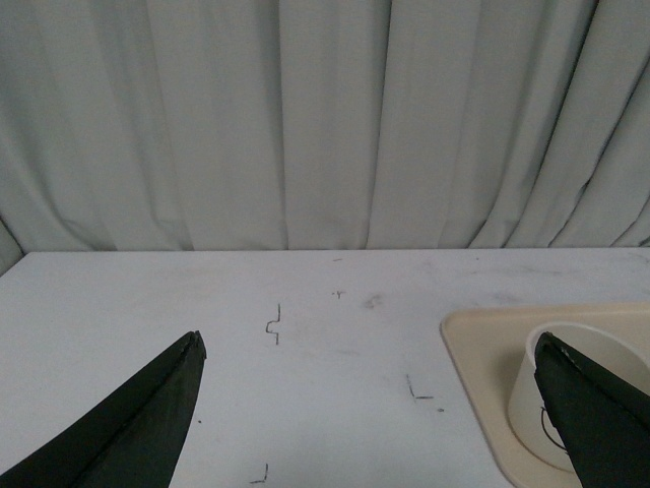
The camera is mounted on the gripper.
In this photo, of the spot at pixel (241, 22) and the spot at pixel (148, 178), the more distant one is the spot at pixel (148, 178).
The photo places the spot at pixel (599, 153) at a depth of 20.7 in.
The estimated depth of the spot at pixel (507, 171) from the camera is 21.2 in.
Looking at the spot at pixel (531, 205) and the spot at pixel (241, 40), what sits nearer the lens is the spot at pixel (241, 40).
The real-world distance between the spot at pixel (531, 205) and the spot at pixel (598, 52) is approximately 7.9 in.
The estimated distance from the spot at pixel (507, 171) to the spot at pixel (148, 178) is 18.8 in.
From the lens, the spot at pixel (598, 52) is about 17.6 in away.
